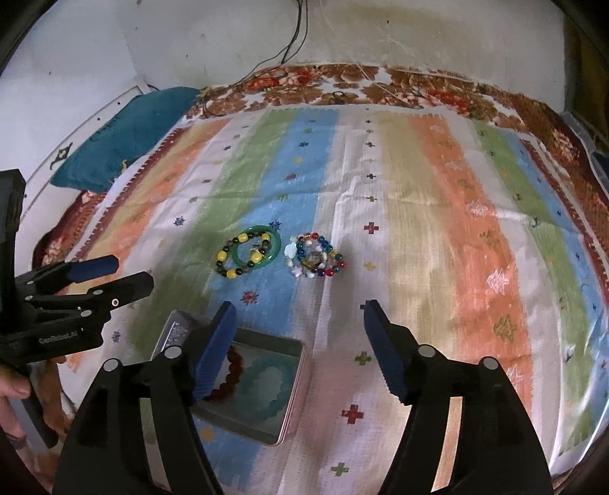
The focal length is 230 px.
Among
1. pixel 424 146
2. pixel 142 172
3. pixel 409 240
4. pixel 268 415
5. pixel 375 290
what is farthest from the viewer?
pixel 142 172

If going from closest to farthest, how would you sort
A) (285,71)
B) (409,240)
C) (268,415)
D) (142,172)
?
1. (268,415)
2. (409,240)
3. (142,172)
4. (285,71)

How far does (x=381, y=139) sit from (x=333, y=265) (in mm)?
331

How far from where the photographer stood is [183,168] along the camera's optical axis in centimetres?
49.6

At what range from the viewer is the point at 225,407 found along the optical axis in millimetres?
195

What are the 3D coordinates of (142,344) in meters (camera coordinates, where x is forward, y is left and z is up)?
(0.238, 0.215, -0.128)

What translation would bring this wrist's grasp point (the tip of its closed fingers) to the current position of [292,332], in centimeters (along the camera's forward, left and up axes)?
(11.5, 1.4, -5.5)

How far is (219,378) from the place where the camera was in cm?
21.6

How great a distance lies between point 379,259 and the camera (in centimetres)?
27.8

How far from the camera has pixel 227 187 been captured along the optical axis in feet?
1.378

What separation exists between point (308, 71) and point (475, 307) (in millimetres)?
921

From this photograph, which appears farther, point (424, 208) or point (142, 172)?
point (142, 172)

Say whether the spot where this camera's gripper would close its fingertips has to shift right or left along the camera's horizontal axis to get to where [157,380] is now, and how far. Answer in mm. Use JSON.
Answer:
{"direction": "left", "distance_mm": 50}

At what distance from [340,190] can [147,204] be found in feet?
1.368

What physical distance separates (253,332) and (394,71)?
2.905ft

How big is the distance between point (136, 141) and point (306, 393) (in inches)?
34.26

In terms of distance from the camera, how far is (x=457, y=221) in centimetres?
29.2

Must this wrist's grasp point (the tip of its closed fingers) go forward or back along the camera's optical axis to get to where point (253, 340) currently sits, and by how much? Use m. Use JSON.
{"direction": "forward", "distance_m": 0.081}

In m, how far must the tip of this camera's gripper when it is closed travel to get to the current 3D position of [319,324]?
0.125

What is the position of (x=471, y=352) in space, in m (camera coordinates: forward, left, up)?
(0.191, -0.184, -0.114)

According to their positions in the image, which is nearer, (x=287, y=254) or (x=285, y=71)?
(x=287, y=254)

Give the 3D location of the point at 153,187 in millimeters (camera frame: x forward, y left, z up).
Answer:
(474, 369, 149)

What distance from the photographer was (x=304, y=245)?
1.010ft

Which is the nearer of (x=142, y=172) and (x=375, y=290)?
(x=375, y=290)

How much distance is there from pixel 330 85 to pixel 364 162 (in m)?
0.487

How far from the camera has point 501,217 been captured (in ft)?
0.937

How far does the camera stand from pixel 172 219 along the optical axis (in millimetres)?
385
